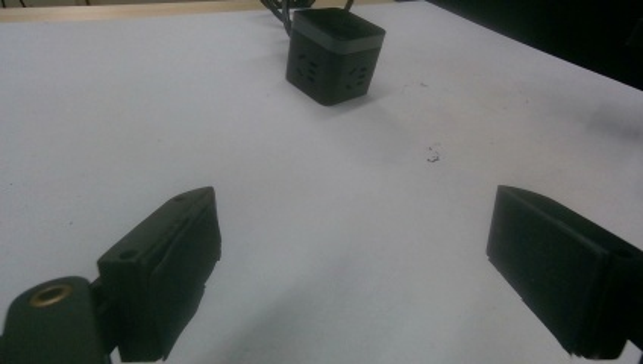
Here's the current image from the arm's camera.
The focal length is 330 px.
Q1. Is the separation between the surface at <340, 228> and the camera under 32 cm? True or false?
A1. True.

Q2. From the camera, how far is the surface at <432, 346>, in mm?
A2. 146 mm.

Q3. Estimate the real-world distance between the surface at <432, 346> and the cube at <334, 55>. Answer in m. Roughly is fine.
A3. 0.20 m.

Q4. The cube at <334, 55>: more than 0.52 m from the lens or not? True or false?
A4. False.

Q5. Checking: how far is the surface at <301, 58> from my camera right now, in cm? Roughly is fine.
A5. 27 cm.

